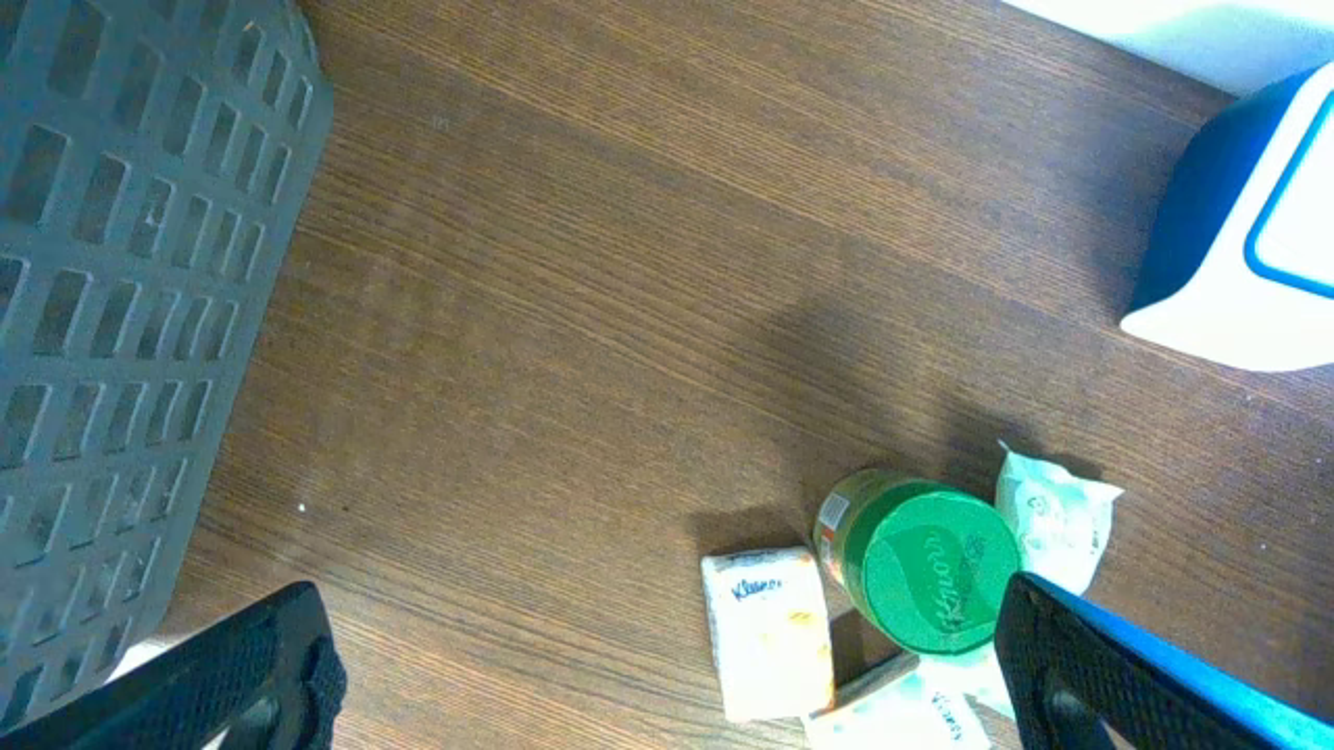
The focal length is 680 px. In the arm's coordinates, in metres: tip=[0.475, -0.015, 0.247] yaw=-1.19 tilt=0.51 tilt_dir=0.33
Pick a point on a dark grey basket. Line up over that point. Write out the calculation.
Dark grey basket: at (169, 101)
Where the gripper would land: (654, 470)
Gap right in the image ≈ -0.164 m
Gap up in the image ≈ 0.133 m
Image right, in the arm's axes = (cos(yaw), sin(yaw)) = (cos(-1.19), sin(-1.19)) = (0.372, -0.928)
Image up, in the arm's axes = (-sin(yaw), cos(yaw)) = (0.928, 0.372)
Move = gap right × image right + gap up × image up = -0.164 × (0.372, -0.928) + 0.133 × (0.928, 0.372) = (0.062, 0.202) m
New position = tip + move = (0.475, -0.015) + (0.062, 0.202) = (0.537, 0.187) m
Distance to move = √(0.062² + 0.202²) = 0.211 m
Already lined up (within 0.02 m)? 0.211 ≥ 0.02, so no
